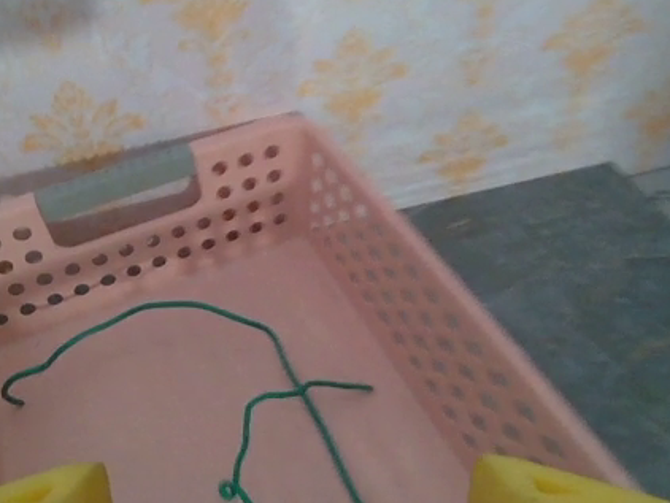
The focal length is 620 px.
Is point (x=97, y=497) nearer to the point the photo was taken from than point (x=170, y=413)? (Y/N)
Y
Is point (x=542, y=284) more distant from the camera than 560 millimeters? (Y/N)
N
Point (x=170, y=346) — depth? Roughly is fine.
~320 millimeters
